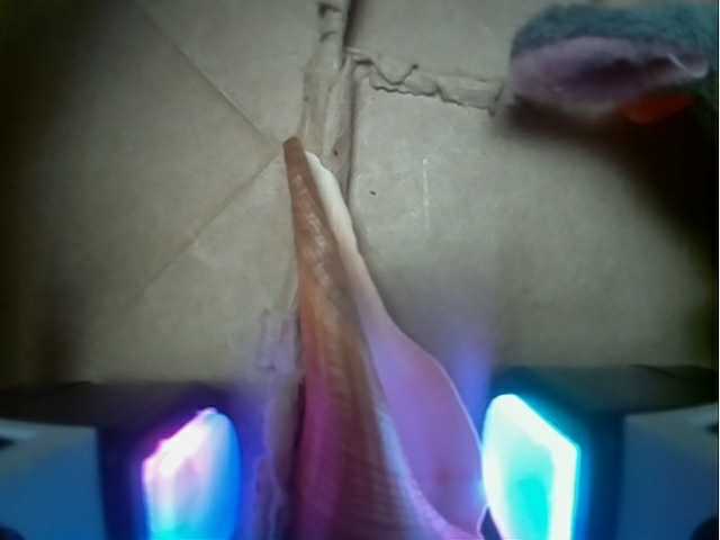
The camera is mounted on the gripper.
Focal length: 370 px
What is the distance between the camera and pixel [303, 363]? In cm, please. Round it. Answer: 6 cm
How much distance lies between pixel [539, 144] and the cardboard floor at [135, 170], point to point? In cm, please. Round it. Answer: 7 cm
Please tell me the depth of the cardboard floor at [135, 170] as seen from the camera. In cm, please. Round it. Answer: 7 cm
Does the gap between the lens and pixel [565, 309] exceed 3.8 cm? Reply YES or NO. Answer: YES
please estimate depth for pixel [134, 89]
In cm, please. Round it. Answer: 7 cm
